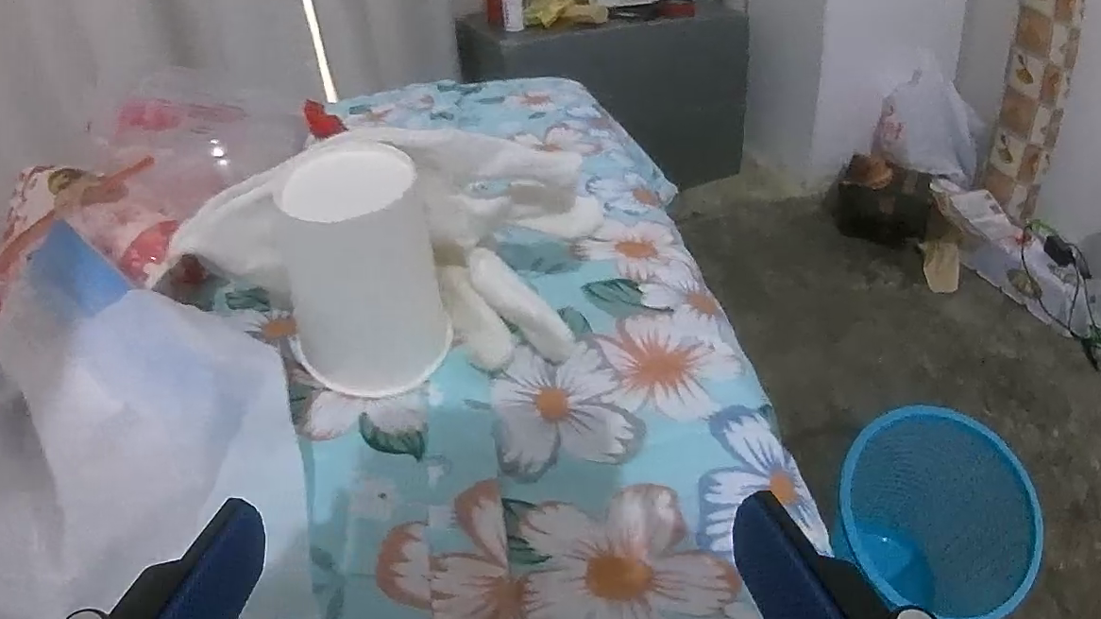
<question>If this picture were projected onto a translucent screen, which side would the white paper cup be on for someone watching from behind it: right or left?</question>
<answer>right</answer>
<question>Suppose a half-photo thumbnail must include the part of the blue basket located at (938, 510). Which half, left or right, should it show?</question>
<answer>right</answer>
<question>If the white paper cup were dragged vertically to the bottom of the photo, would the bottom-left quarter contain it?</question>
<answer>yes</answer>
